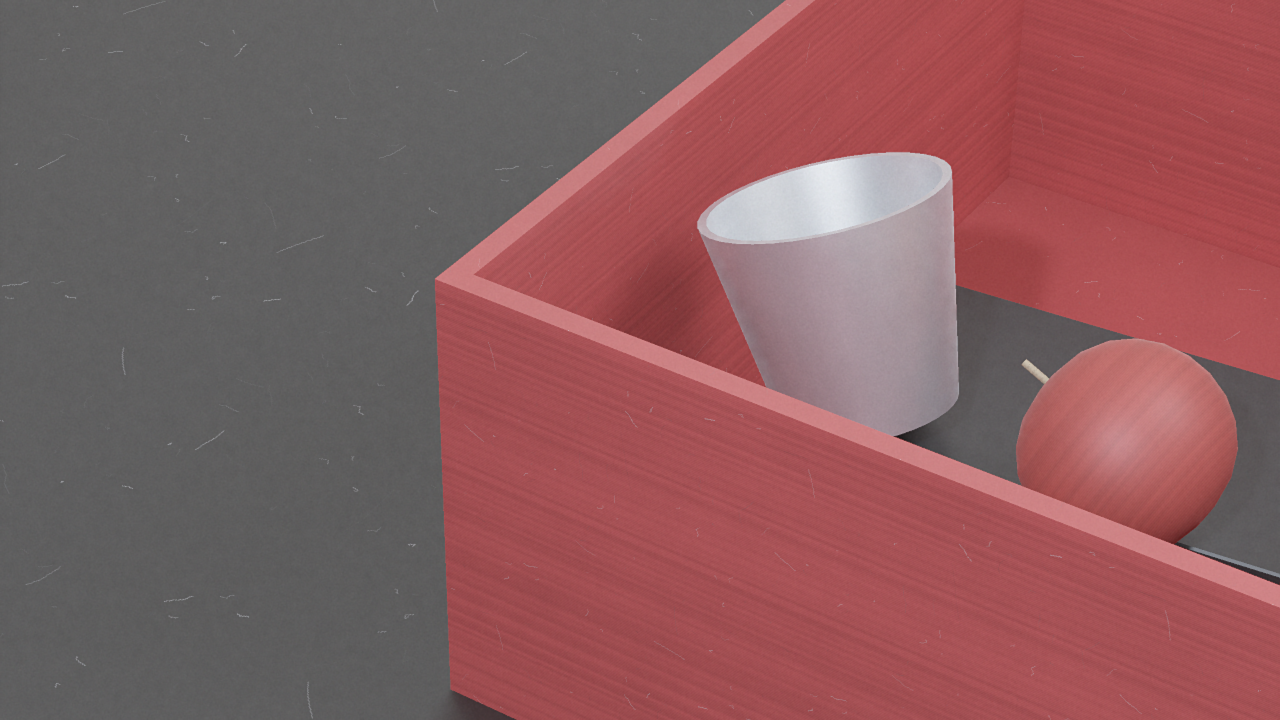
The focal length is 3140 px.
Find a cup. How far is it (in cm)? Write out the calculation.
Location: (847, 287)
Edges: (728, 299), (955, 291)
Span in the image = sqrt((955 - 728)^2 + (299 - 291)^2) = 227 px
True span ≈ 7.4 cm
Depth = focal length * true span / span in the image = 3140 * 7.4 / 227 = 102.4 cm
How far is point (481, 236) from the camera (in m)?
1.30
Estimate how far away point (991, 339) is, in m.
1.11
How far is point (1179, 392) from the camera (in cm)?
97.7
